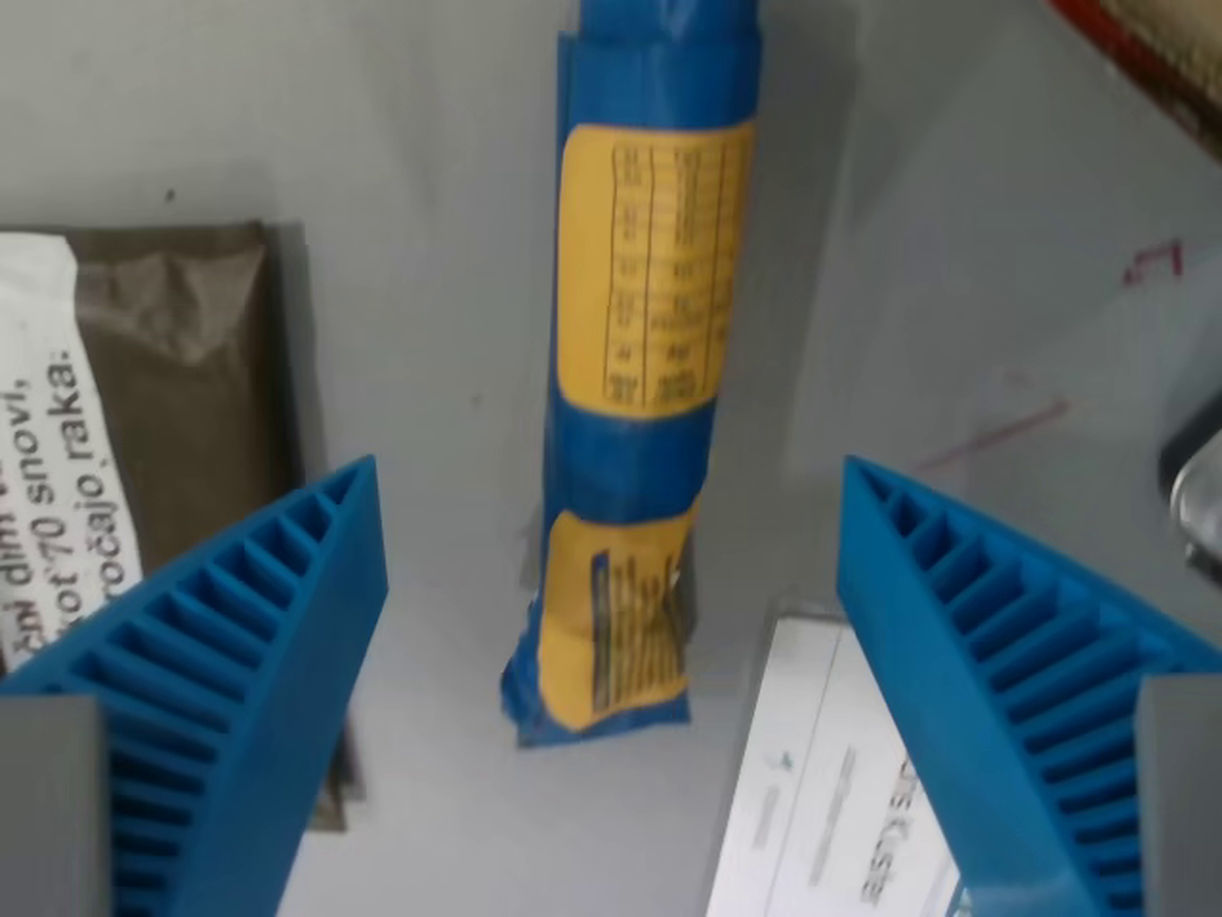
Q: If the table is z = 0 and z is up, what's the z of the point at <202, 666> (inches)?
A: 5.3
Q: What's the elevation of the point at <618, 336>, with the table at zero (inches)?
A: 1.3
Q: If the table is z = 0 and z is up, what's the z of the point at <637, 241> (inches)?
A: 1.3
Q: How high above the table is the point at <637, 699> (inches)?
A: 1.0
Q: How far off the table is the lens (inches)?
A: 8.9
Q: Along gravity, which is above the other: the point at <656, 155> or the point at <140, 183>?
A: point at <656, 155>
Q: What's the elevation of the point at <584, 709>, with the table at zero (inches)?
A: 1.2
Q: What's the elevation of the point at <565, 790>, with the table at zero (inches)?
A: 0.0
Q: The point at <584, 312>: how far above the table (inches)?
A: 1.2
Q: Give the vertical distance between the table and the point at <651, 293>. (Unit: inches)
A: 1.4
